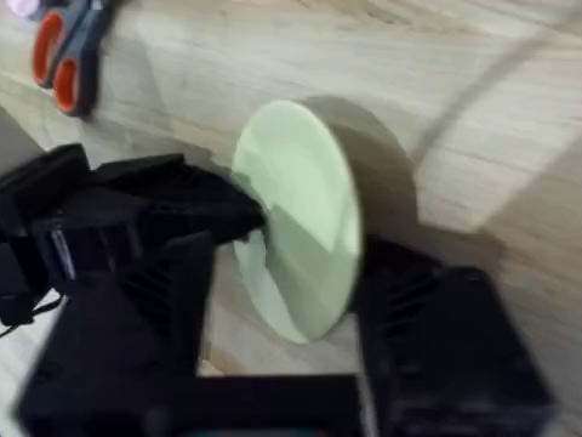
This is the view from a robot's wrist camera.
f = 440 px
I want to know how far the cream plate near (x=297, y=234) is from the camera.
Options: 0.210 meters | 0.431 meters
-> 0.210 meters
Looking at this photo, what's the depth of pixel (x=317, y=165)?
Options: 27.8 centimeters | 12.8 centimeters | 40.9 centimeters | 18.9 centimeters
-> 18.9 centimeters
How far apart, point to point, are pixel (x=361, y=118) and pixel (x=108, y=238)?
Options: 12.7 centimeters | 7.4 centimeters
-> 12.7 centimeters
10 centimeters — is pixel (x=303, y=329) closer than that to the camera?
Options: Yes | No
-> No
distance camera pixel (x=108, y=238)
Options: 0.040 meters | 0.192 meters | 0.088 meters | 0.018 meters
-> 0.192 meters
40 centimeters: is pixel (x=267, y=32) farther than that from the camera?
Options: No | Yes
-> No
